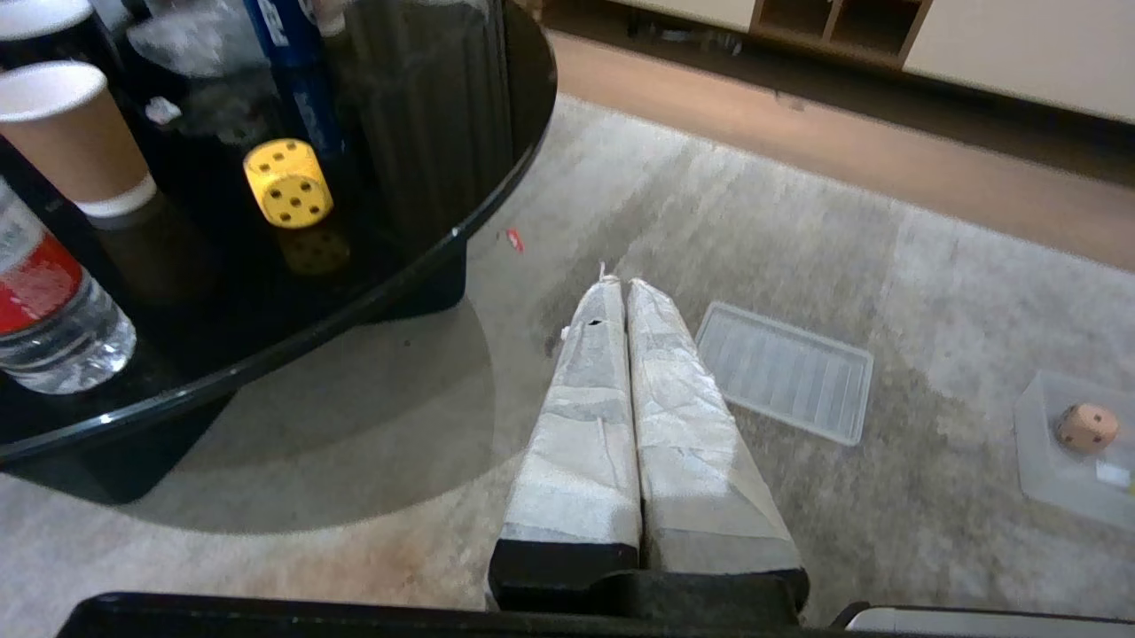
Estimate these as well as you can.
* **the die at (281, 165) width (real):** 0.051 m
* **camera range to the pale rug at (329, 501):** 0.766 m
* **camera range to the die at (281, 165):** 0.427 m
